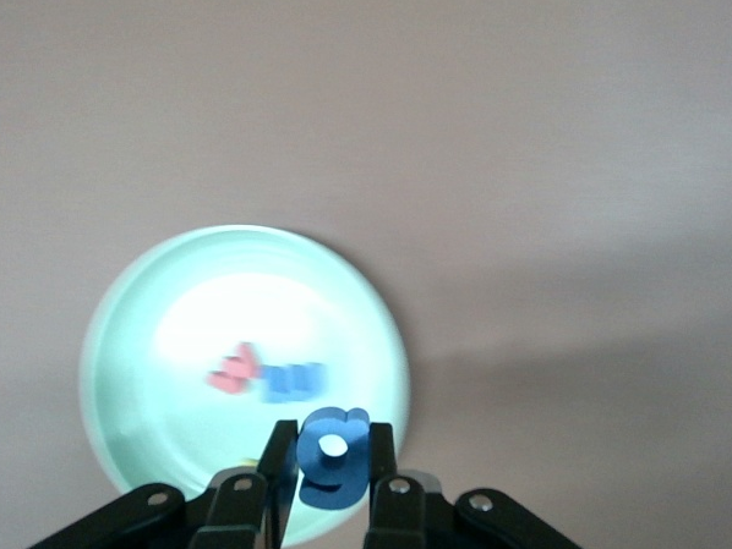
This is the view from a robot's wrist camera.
Tell me how far it is between the point at <280, 465> and the green plate at <140, 340>. Measure in centimetres.
=> 21.7 cm
Between the green plate at <140, 340> and the point at <280, 465>, what's closest to the camera?
=> the point at <280, 465>
Not the pixel distance, the real one: how far is the point at <52, 257> from the point at <683, 468> (centimetres)?
=> 43.8 cm
From the camera, how far is the point at <263, 361> (centimetres)?
=> 30.7 cm
